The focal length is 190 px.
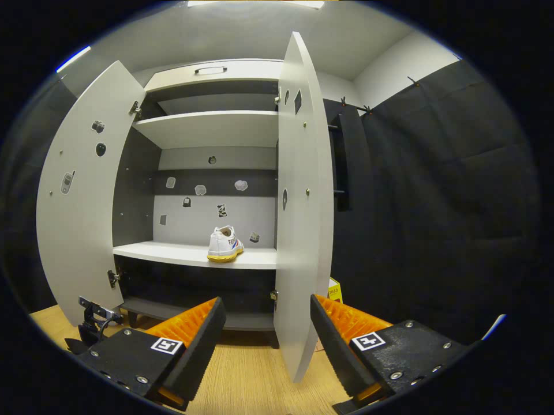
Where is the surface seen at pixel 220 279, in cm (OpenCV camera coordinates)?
(-21.7, 31.6, 63.8)

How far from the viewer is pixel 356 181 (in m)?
0.912

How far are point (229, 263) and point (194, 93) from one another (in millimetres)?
636

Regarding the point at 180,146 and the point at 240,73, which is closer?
the point at 240,73

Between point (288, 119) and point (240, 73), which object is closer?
point (288, 119)

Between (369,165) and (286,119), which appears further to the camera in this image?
(369,165)

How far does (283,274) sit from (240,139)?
0.550 m

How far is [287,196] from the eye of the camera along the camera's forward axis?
31.9 centimetres

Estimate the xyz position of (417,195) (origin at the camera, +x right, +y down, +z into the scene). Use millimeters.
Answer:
(651, -69, 667)

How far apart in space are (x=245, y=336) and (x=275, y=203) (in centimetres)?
57.0

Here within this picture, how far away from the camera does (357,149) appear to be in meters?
0.947

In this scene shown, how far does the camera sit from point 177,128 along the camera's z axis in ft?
1.597

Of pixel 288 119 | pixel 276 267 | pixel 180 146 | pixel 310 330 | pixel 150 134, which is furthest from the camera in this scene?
pixel 180 146

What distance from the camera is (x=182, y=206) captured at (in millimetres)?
666

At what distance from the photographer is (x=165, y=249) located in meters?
0.483

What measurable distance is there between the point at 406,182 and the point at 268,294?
839 mm

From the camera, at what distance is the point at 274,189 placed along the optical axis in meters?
0.730

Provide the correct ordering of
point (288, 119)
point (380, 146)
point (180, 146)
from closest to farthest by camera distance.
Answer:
point (288, 119) < point (180, 146) < point (380, 146)

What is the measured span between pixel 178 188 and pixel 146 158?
0.196 meters

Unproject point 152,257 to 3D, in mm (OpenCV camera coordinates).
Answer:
(-317, 146, 377)

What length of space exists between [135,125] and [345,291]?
1207 mm

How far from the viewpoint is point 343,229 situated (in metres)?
0.860

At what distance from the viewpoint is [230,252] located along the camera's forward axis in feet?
1.322
